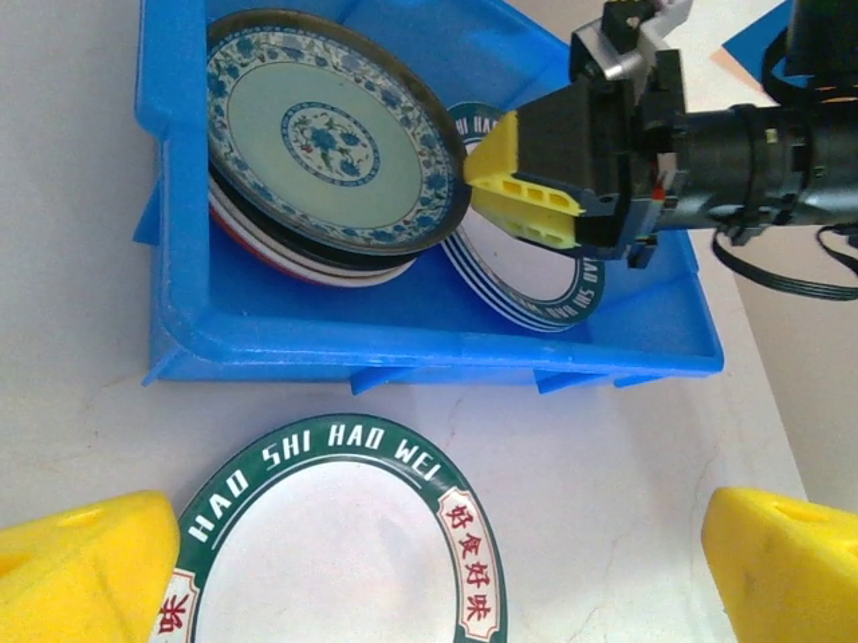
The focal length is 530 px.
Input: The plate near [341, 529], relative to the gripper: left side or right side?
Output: Left.
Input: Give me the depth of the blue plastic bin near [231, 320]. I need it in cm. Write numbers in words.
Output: Fifteen centimetres.
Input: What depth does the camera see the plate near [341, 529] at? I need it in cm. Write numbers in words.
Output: Twenty-five centimetres.
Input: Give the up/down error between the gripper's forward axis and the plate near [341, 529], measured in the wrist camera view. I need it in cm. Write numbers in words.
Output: Down by thirteen centimetres.
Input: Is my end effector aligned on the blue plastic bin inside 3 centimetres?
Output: No.
